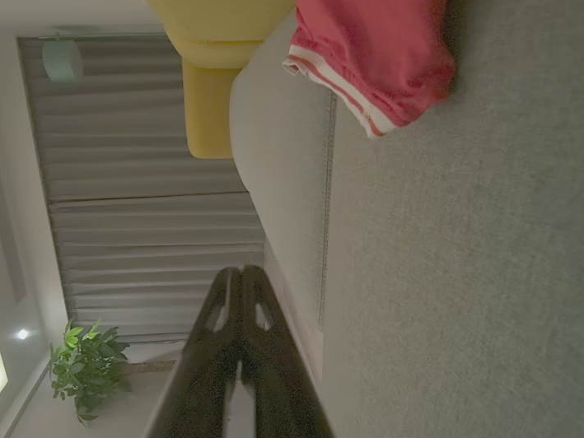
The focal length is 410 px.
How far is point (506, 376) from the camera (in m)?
0.157
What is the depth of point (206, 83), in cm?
262.4
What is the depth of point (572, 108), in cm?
12.5
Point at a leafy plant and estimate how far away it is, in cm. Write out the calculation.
Pixel: (88, 361)
Endpoints: (54, 393), (118, 341)
Size in pixels = sqrt((118 - 54)^2 + (393 - 341)^2) = 82 px
Physical size: about 69.5 cm
Depth = focal length * physical size / size in pixels = 410 * 69.5 / 82 = 347.5 cm
